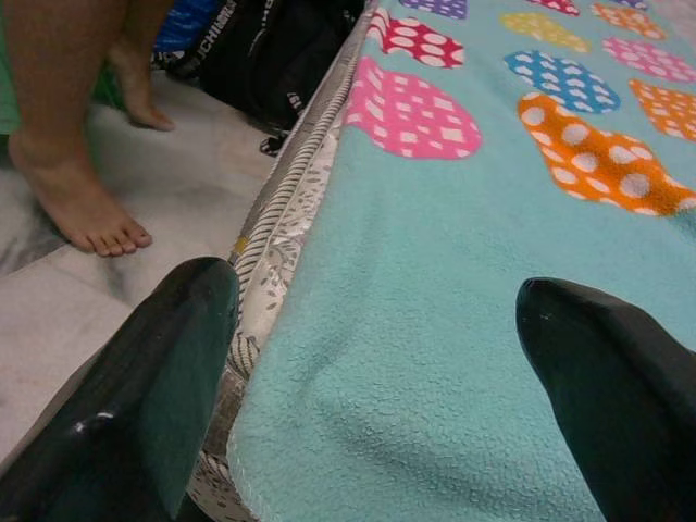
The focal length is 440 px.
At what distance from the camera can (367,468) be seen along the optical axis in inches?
6.39

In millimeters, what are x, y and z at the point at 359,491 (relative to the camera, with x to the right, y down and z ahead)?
(3, 83, 158)

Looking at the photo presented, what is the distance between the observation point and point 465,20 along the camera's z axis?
0.55 m

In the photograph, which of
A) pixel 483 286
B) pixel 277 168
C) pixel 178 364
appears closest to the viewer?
pixel 178 364

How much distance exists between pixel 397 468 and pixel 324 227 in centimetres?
12.1

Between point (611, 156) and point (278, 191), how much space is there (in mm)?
259

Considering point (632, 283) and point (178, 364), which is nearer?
point (178, 364)

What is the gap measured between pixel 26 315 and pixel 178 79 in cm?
70.7

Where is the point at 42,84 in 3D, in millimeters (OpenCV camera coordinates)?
(-387, -220, 554)

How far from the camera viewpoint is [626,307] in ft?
0.25

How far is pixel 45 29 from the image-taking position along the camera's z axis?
0.50m

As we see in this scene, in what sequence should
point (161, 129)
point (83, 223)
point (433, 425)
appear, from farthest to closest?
point (161, 129)
point (83, 223)
point (433, 425)

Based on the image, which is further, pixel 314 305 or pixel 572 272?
pixel 572 272

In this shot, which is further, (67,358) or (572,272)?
(67,358)

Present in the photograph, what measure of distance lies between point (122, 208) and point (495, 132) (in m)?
0.63

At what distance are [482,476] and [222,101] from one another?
108.1cm

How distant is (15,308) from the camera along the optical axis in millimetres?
640

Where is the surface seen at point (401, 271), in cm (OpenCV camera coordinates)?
(2.5, 0.6, 22.4)

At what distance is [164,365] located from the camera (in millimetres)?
63

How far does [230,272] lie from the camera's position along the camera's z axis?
10.0 cm

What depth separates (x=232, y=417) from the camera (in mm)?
175

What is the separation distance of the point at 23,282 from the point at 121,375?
0.77m

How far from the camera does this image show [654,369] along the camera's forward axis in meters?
0.06
